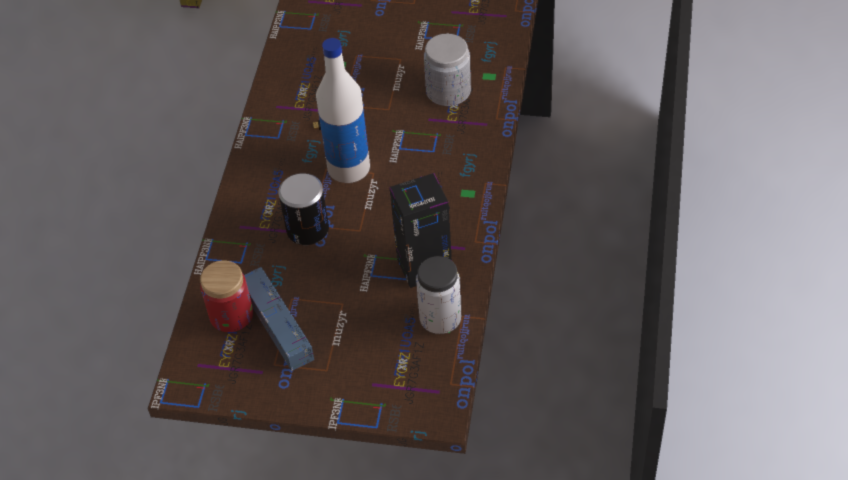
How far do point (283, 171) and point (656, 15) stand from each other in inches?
59.23

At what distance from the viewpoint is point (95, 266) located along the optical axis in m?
3.240

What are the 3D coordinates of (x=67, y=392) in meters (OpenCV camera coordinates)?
(-0.768, 0.329, 3.032)

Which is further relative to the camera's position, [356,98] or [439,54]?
[439,54]

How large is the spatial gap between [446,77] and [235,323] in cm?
60.1

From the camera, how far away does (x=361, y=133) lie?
241.0 cm

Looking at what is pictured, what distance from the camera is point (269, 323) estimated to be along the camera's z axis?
225.9cm

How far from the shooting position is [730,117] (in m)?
3.426

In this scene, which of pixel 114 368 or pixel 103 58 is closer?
pixel 114 368

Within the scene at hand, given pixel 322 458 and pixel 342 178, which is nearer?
pixel 342 178

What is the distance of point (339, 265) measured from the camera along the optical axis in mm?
2374

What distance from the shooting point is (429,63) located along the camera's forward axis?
8.272ft

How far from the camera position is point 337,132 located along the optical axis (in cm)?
238.2

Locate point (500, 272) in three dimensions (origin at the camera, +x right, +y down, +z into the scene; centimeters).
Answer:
(17.3, 7.3, 317.2)

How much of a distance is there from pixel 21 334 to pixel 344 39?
3.421ft

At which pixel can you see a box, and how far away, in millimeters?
(278, 320), 2261 millimeters

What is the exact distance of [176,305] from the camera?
3.160 meters

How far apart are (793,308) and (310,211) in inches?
49.47
